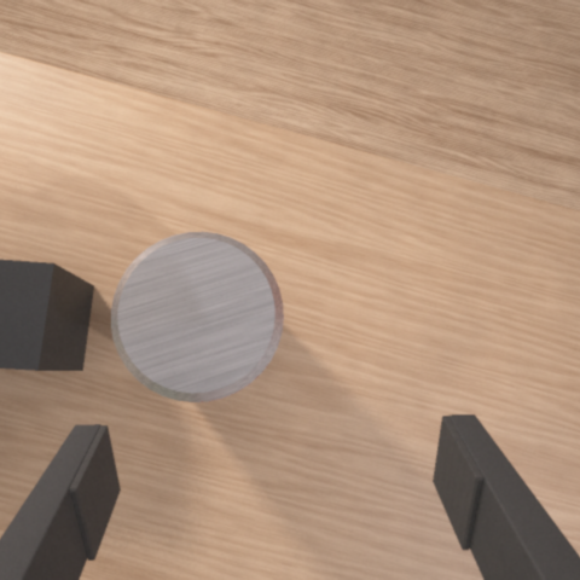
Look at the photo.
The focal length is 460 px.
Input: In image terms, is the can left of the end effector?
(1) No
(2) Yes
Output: (2) Yes
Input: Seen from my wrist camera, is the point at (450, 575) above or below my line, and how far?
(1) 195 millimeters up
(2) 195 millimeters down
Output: (2) 195 millimeters down
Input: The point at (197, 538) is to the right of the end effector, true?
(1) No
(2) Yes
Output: (1) No
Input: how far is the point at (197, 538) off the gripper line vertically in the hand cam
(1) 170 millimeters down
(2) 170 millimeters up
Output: (1) 170 millimeters down
